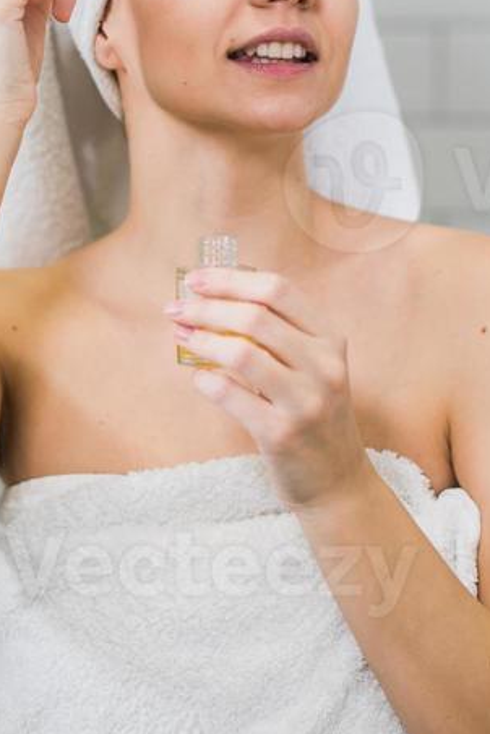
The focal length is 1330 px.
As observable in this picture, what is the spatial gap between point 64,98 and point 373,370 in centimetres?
36

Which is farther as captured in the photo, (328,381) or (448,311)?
(448,311)

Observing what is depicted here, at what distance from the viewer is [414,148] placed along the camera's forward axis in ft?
4.40

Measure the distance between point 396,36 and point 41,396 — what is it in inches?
23.5

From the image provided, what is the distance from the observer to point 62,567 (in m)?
0.94

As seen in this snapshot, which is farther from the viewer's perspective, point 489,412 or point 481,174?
point 481,174

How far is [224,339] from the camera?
73 centimetres

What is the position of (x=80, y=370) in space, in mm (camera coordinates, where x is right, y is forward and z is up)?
(-120, 974, -2)

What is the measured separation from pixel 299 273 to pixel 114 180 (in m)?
0.24

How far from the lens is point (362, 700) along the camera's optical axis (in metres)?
0.89

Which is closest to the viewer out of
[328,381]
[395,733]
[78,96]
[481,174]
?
[328,381]

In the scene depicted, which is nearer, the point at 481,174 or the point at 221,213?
the point at 221,213

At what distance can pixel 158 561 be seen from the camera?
90cm

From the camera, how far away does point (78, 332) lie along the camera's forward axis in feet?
3.24

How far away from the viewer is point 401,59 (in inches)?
53.0

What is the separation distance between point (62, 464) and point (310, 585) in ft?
0.66

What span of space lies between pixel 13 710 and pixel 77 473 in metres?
0.16

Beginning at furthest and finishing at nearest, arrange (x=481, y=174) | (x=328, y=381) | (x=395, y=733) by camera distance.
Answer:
(x=481, y=174) > (x=395, y=733) > (x=328, y=381)

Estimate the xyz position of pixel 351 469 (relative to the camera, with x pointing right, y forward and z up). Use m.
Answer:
(0.06, 0.78, -0.06)

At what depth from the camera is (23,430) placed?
3.22 ft

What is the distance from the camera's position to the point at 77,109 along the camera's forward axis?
1.09 m

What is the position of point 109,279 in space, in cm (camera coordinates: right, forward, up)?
(-10, 101, 7)

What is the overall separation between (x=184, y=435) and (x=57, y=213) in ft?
0.84
